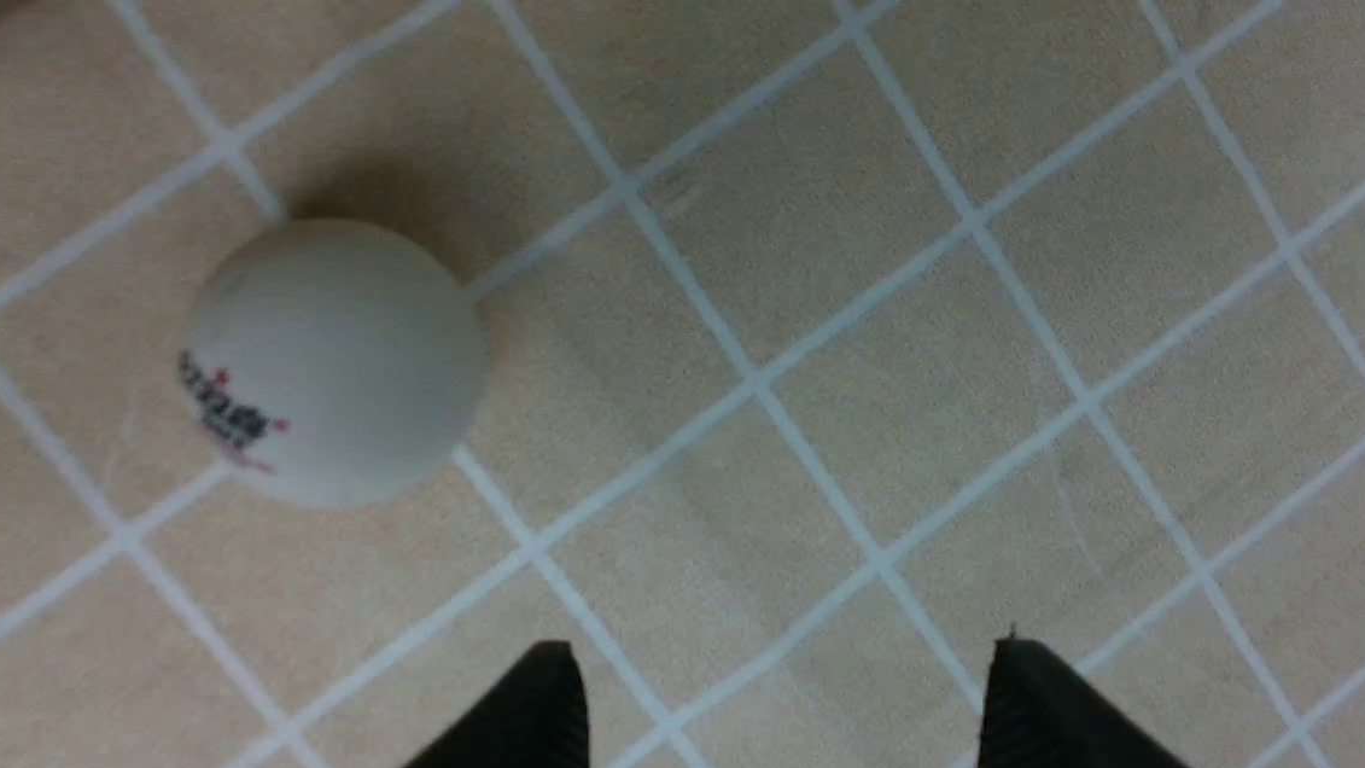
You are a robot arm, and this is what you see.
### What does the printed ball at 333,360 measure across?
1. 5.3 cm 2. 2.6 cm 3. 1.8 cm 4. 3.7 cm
4

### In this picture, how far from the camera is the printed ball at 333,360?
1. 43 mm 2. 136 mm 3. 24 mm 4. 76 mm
2

